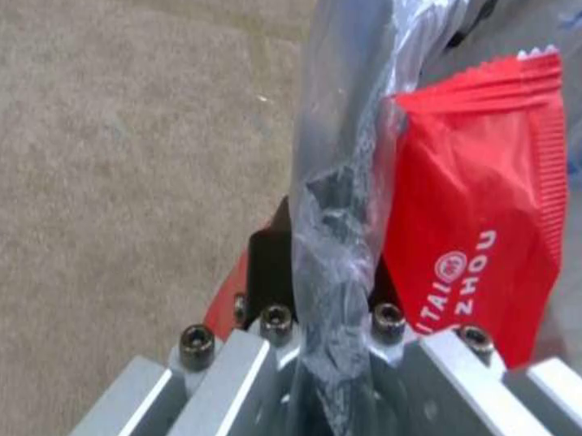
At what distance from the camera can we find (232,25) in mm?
790

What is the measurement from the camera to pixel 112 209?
0.53 meters

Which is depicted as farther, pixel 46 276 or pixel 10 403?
pixel 46 276

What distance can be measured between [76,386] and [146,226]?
178mm

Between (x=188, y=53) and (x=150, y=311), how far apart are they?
1.253 feet

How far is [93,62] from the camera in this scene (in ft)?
2.04

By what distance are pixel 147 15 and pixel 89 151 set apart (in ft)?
0.87

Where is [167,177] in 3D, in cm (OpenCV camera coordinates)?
(-18.3, -4.5, 58.1)

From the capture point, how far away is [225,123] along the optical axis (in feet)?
2.20

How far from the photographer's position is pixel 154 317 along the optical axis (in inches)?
19.11

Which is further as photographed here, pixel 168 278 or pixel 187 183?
pixel 187 183

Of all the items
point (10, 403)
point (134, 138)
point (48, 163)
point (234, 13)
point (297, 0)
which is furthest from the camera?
point (297, 0)

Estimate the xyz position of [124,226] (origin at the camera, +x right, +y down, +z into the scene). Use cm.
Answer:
(-22.3, 0.9, 52.2)

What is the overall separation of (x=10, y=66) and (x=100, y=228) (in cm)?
24.5

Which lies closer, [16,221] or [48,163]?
[16,221]

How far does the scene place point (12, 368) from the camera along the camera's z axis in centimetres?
40.3

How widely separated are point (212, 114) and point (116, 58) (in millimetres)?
171

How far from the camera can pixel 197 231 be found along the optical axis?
56.2 centimetres

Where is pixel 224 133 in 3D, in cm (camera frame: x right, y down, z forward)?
(-11.1, -10.6, 66.0)

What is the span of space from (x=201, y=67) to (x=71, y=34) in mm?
213

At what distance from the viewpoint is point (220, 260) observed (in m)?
0.56

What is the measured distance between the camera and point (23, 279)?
1.457 ft

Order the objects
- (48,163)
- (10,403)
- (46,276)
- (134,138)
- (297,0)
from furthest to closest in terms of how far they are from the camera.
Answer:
(297,0) > (134,138) > (48,163) > (46,276) > (10,403)
